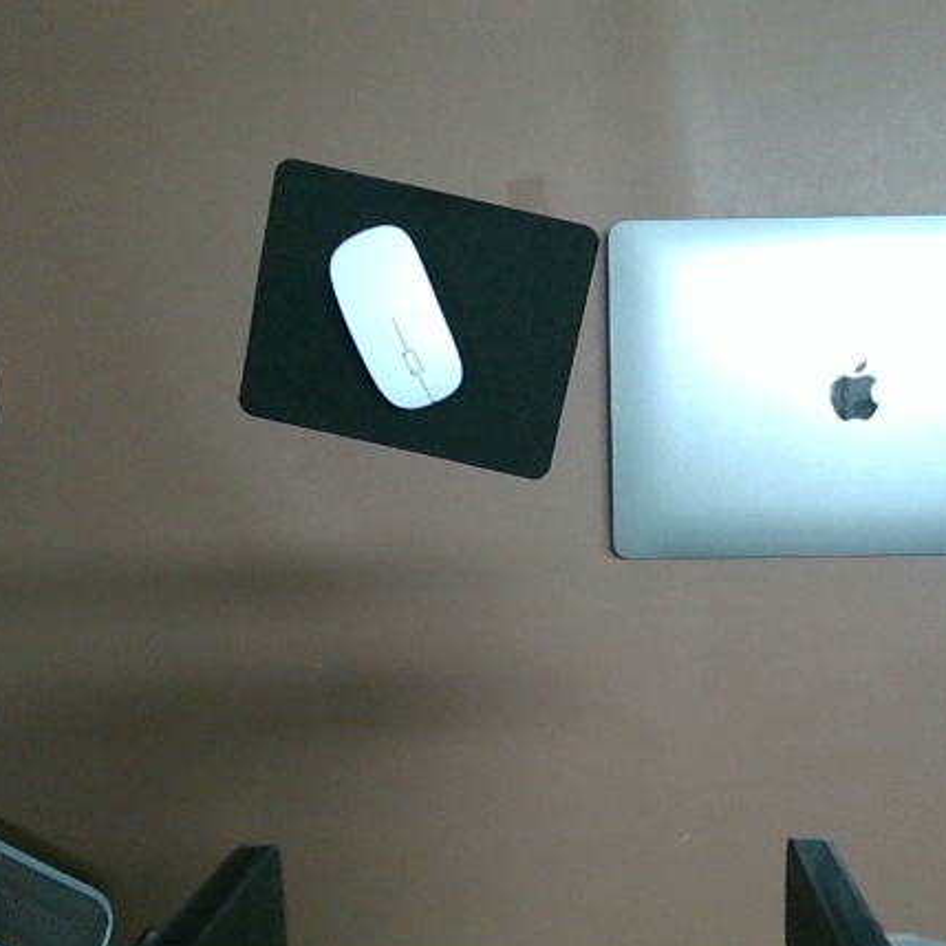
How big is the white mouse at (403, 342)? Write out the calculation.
Physical size ~ 11.1 cm
Opposite edges: (360, 232), (428, 404)
Size in pixels = sqrt((428 - 360)**2 + (404 - 232)**2) = 185 px
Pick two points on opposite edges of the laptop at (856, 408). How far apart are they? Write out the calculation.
Physical size ~ 21.0 cm
Opposite edges: (854, 220), (859, 555)
Size in pixels = sqrt((859 - 854)**2 + (555 - 220)**2) = 335 px
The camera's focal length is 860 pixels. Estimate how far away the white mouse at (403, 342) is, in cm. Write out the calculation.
Distance from the camera = focal length * physical size / size in pixels = 860 * 11.1 / 185 = 51.6 cm
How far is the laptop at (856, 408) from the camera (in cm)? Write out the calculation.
Distance from the camera = focal length * physical size / size in pixels = 860 * 21.0 / 335 = 53.9 cm
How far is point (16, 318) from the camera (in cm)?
54.5
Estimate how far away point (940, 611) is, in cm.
56.3
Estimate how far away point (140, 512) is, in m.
0.564
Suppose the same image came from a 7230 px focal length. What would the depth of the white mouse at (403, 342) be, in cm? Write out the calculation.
Distance from the camera = focal length * physical size / size in pixels = 7230 * 11.1 / 185 = 433.8 cm
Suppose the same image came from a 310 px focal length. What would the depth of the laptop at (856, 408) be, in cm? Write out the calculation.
Distance from the camera = focal length * physical size / size in pixels = 310 * 21.0 / 335 = 19.4 cm
